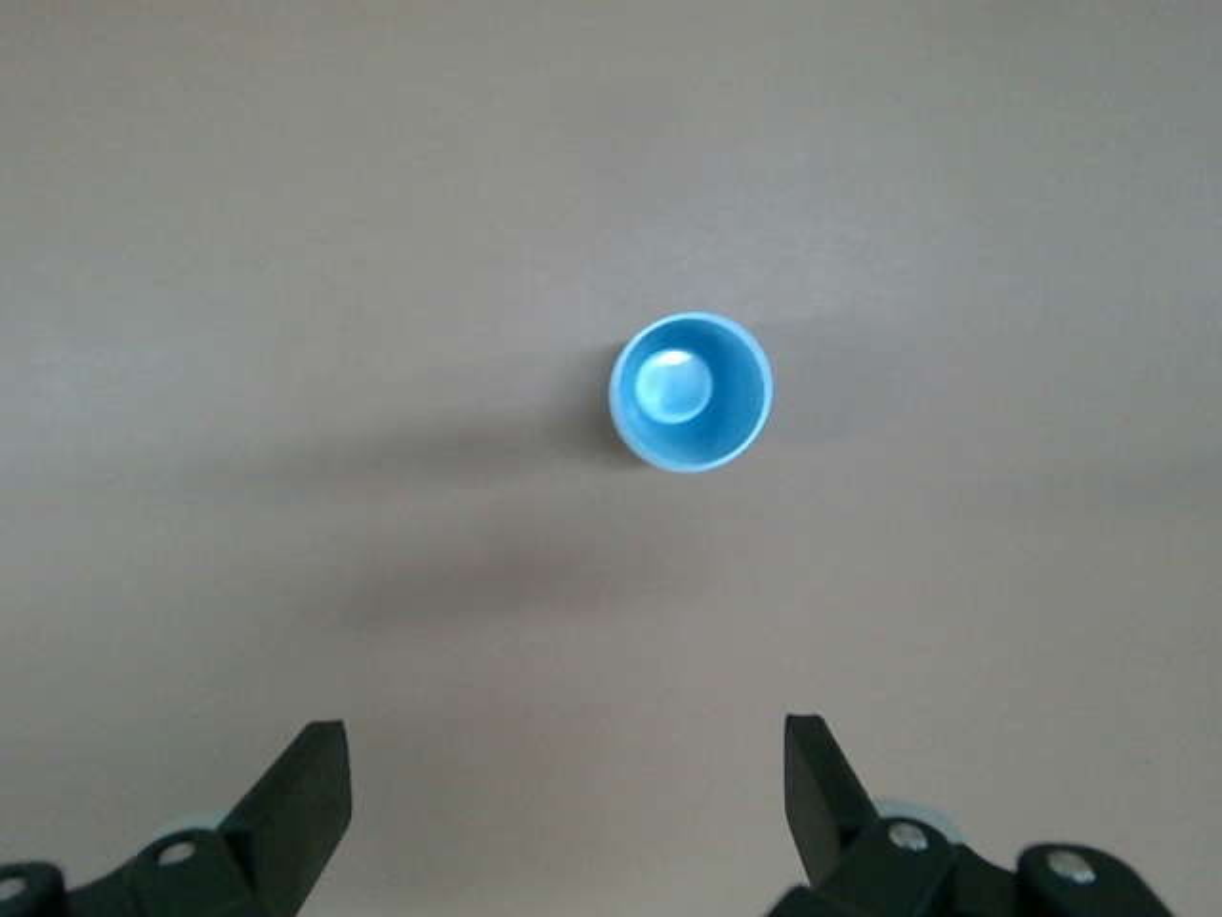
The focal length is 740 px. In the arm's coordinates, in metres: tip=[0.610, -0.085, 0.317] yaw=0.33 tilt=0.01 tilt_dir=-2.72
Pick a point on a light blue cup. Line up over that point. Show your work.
Light blue cup: pixel (694, 377)
Where the gripper would land: (601, 497)
Error right in the picture: about 0.060 m
Error up in the picture: about 0.076 m
Picture right, in the arm's axes = (cos(yaw), sin(yaw)) = (cos(0.33), sin(0.33)) = (0.946, 0.324)
Picture up, in the arm's axes = (-sin(yaw), cos(yaw)) = (-0.324, 0.946)
Move = error right * picture right + error up * picture up = 0.060 * (0.946, 0.324) + 0.076 * (-0.324, 0.946) = (0.032, 0.091) m
Target = tip + move = (0.610, -0.085) + (0.032, 0.091) = (0.642, 0.006) m
Distance to move = sqrt(0.032^2 + 0.091^2) = 0.096 m
Lined up before the move (within 0.02 m)? 0.096 >= 0.02, so no
